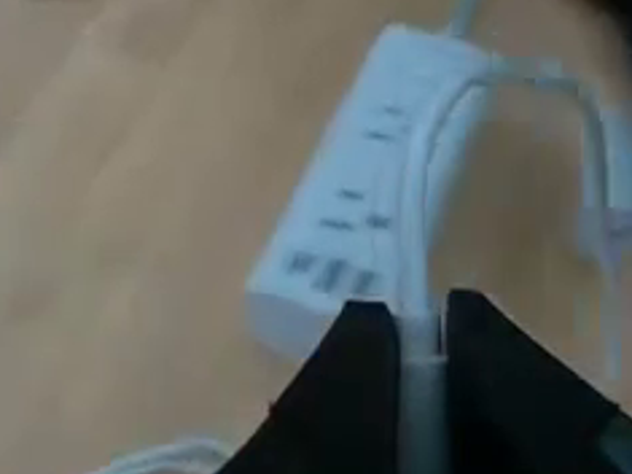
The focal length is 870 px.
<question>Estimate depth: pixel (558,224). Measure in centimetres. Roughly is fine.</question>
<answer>35 centimetres</answer>
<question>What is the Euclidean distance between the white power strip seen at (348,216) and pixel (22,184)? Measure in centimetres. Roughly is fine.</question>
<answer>14 centimetres</answer>
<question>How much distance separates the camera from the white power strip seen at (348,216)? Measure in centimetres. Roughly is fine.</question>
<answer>30 centimetres</answer>
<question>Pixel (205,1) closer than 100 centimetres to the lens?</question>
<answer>yes</answer>
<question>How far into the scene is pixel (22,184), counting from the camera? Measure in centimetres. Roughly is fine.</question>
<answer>35 centimetres</answer>
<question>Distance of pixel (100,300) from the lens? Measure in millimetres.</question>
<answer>327 millimetres</answer>
